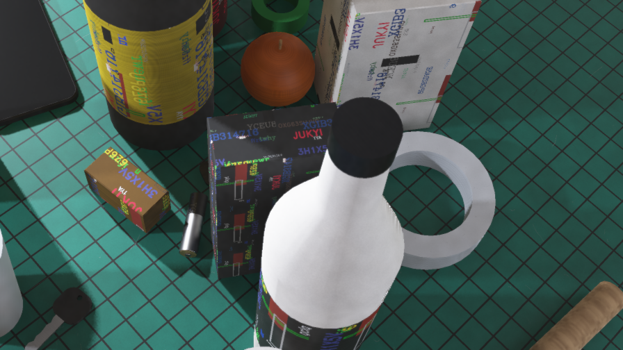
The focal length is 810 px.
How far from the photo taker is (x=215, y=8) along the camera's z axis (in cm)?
68.3

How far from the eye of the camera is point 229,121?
478 millimetres

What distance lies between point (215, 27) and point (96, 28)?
0.575 feet

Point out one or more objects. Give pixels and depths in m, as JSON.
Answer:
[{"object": "battery", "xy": [193, 225], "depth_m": 0.618}, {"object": "box", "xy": [128, 189], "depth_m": 0.609}, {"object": "bottle", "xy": [334, 239], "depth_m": 0.388}]

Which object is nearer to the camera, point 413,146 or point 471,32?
point 413,146

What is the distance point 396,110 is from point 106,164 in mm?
234

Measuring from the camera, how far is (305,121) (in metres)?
0.483

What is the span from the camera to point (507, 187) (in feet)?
2.221

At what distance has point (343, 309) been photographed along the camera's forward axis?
0.420 m

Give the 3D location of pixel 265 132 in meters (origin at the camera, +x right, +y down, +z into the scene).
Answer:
(-0.027, -0.025, 0.477)

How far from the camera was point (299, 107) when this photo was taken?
0.487 m

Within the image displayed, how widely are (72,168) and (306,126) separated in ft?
0.830

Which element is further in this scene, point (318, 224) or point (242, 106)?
point (242, 106)

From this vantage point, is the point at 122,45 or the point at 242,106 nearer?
the point at 122,45

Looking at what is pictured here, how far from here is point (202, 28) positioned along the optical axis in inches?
22.08

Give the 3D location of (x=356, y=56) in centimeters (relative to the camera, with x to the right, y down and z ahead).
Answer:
(3.2, -8.5, 58.1)

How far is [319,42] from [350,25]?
4.22 inches

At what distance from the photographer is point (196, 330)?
0.594 m
